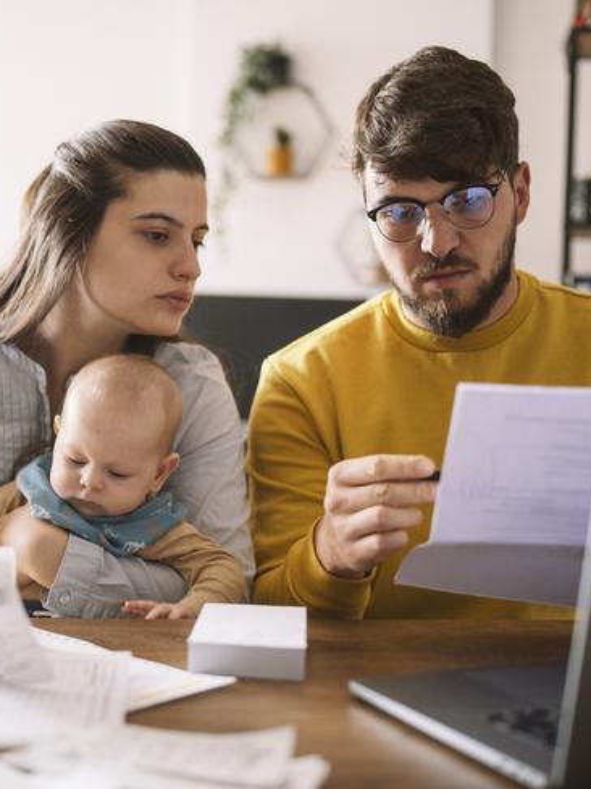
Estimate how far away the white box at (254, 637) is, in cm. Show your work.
Edges: (187, 638), (307, 644)
Physical size ≈ 11.2 cm
Size in the image = √((307 − 187)² + (644 − 638)²) = 120 px
Focal length ≈ 1020 px
Depth = focal length × physical size / size in the image = 1020 × 11.2 / 120 = 95.2 cm
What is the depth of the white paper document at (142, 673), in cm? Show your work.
Edges: (34, 632), (234, 683)
Physical size ≈ 18.5 cm
Size in the image = √((234 − 34)² + (683 − 632)²) = 206 px
Depth = focal length × physical size / size in the image = 1020 × 18.5 / 206 = 91.6 cm
